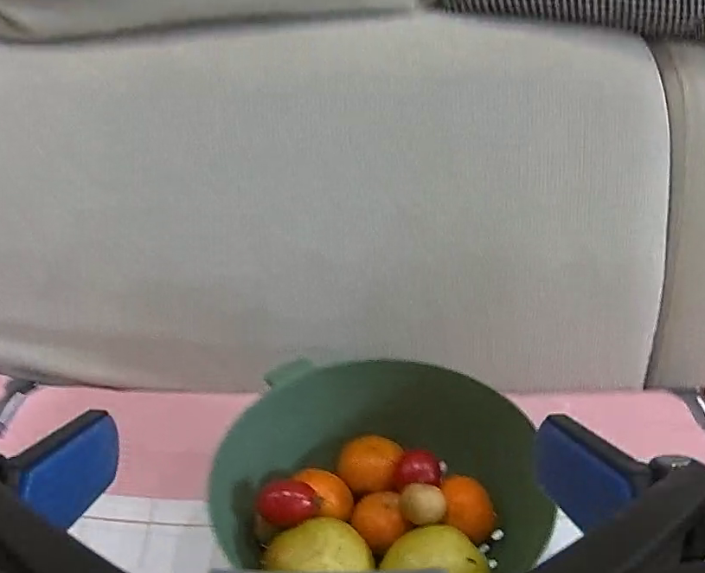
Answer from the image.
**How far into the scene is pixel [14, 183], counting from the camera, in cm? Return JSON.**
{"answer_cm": 49.5}

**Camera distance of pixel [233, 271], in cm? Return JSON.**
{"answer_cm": 50.6}

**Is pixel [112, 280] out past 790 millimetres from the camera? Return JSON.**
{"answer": false}

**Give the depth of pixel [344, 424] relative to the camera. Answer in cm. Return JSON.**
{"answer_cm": 44.5}

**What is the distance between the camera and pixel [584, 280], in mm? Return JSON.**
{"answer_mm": 508}

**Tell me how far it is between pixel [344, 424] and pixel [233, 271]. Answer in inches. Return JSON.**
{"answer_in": 6.0}

